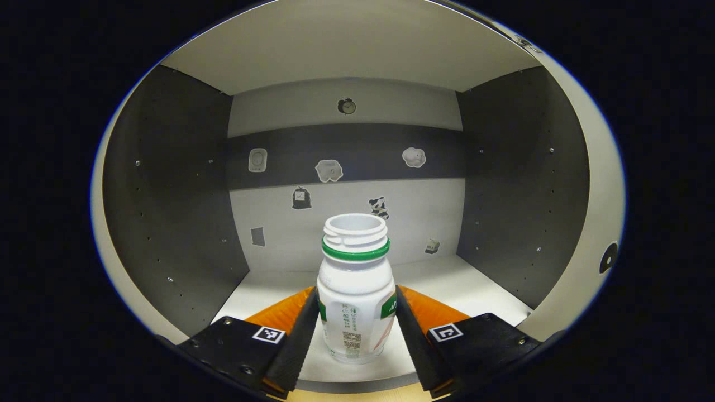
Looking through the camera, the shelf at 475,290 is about 230 mm away.
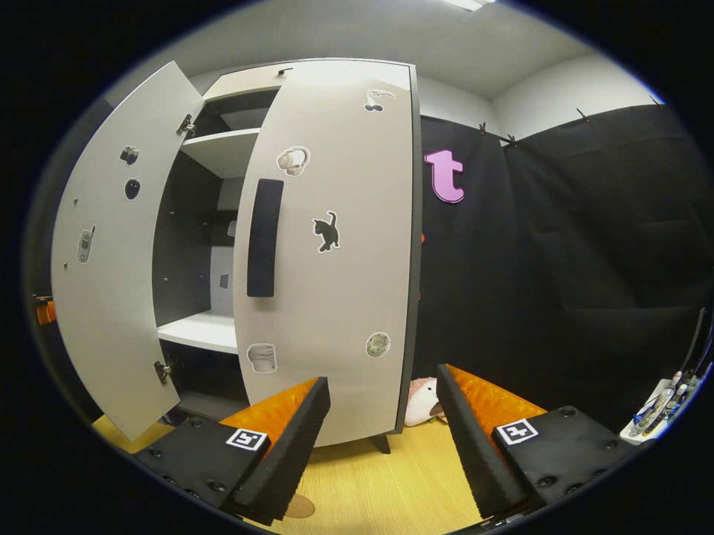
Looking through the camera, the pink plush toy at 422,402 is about 550 mm away.
